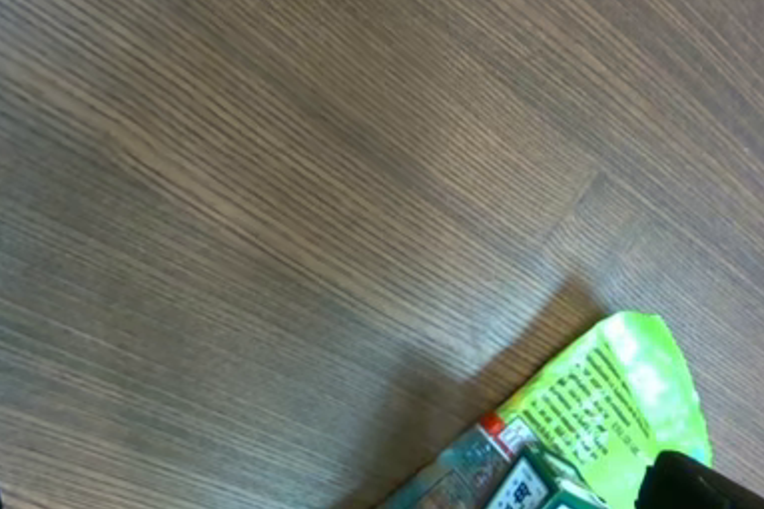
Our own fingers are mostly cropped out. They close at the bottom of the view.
**How far does the green snack packet located at x=603, y=406 lie from the point of view of this shot, in inches? Round it.**
11 in

**to reach the green snack packet located at x=603, y=406 do the jaws go right? Return a boolean.**
True

